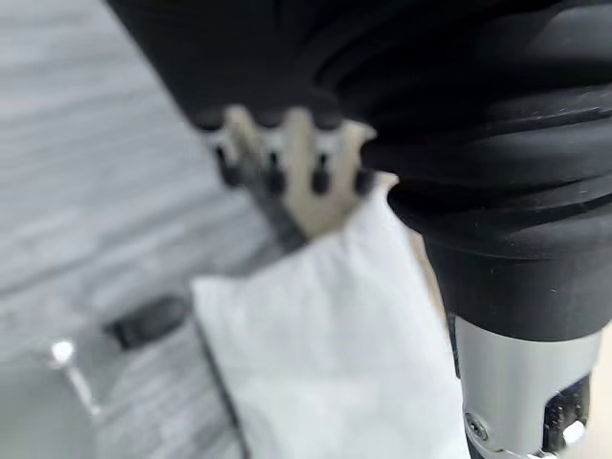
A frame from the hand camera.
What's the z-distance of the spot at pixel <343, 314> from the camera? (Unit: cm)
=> 34.8
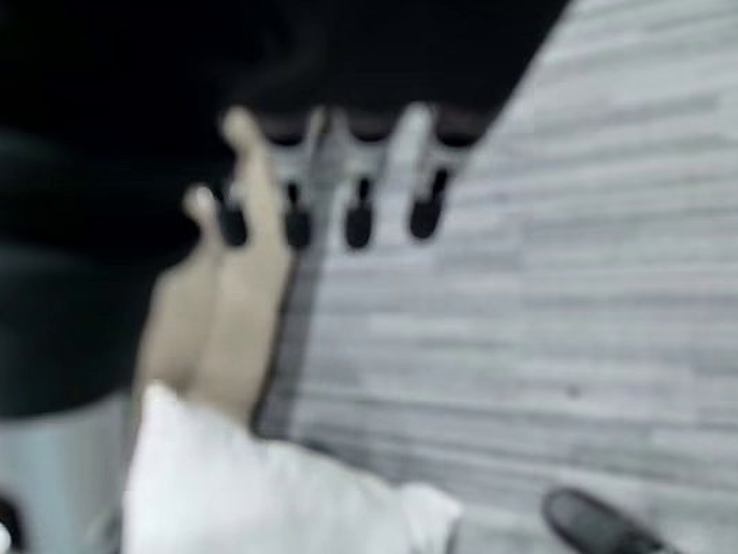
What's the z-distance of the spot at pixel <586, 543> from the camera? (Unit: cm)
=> 44.8
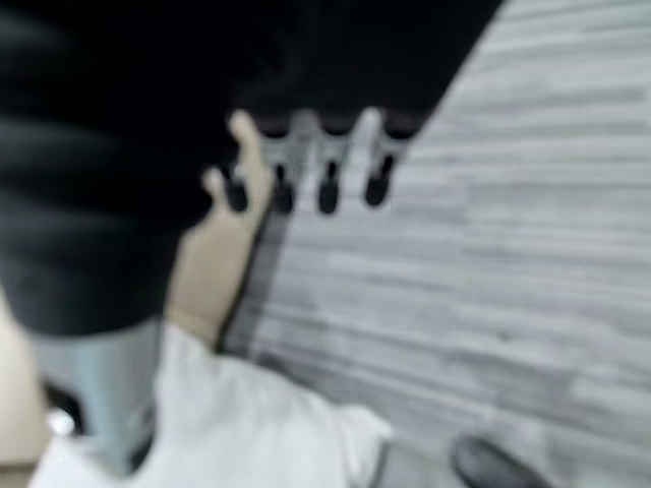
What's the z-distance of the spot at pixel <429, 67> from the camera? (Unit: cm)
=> 7.3
